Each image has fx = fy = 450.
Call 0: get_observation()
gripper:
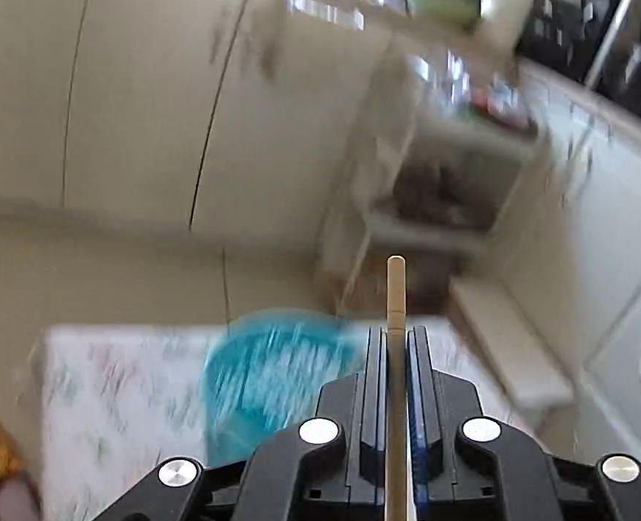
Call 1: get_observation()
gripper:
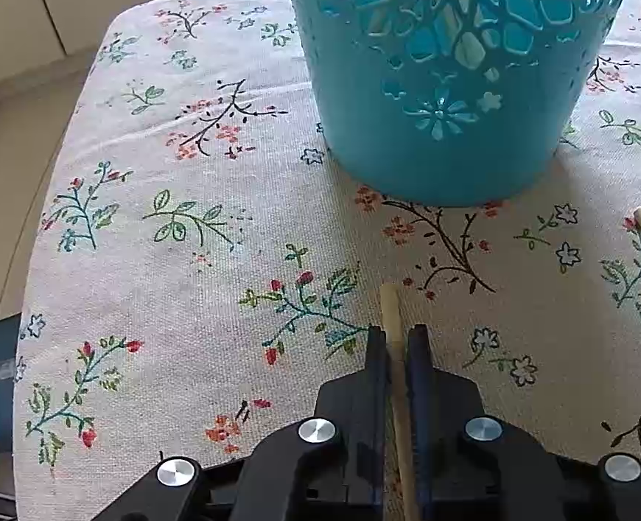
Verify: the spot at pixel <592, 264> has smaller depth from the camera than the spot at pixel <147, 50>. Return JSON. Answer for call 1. {"estimate": true}
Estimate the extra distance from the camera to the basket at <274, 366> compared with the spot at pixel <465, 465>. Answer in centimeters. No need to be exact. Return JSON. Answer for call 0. {"estimate_cm": 23}
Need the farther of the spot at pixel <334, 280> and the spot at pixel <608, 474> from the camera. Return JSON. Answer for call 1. {"estimate": "spot at pixel <334, 280>"}
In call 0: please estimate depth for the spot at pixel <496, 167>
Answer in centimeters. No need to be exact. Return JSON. {"estimate_cm": 113}
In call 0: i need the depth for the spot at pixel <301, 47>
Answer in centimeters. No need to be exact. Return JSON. {"estimate_cm": 85}
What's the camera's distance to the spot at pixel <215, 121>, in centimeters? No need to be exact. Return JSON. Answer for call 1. {"estimate_cm": 19}
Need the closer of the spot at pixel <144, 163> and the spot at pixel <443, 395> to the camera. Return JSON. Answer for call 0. {"estimate": "spot at pixel <443, 395>"}
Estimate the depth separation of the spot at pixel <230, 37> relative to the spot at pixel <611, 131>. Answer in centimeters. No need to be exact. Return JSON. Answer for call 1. {"estimate_cm": 7}
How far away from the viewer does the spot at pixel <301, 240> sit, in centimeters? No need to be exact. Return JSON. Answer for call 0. {"estimate_cm": 131}
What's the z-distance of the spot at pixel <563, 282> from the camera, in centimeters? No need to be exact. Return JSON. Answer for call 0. {"estimate_cm": 90}
